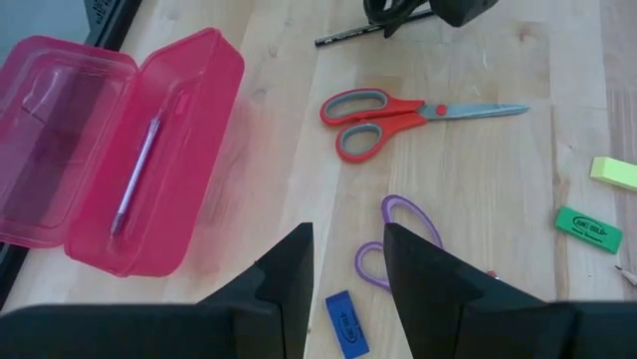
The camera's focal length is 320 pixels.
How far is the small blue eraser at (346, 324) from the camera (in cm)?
26.9
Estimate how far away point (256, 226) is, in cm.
30.1
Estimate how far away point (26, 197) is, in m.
0.33
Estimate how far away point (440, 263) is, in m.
0.07
